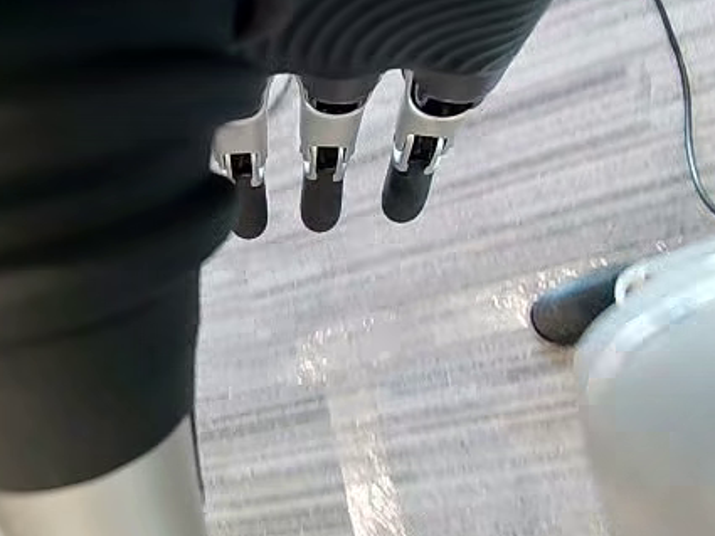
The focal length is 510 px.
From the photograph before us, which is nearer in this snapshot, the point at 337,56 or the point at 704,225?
the point at 337,56

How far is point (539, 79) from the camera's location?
0.62 meters

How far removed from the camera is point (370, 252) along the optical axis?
0.62 metres

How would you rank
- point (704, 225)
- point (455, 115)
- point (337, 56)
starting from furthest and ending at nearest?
point (704, 225)
point (455, 115)
point (337, 56)

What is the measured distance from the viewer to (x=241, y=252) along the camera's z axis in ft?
2.15

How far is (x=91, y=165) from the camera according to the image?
0.05 meters

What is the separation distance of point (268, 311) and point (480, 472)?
29.5 cm

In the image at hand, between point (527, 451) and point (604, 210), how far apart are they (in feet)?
0.86

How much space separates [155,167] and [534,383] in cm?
56.7

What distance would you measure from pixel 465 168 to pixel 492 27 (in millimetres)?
536

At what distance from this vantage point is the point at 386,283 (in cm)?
61.1

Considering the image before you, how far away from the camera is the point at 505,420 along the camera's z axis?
0.57 m

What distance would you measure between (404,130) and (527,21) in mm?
59

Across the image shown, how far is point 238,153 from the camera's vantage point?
14.5 cm

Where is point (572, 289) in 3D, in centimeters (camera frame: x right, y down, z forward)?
(21.3, 2.2, 55.6)

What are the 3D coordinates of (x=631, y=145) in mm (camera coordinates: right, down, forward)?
(283, -129, 587)

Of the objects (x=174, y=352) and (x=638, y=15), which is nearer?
(x=174, y=352)

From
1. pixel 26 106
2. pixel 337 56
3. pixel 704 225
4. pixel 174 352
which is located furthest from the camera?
pixel 704 225

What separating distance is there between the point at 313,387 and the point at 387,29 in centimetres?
55.6

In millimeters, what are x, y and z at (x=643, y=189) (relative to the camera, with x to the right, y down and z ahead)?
(289, -81, 577)

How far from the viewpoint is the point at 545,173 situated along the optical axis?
23.56 inches

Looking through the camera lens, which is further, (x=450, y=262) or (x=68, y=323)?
(x=450, y=262)

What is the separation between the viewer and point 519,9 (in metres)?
0.09
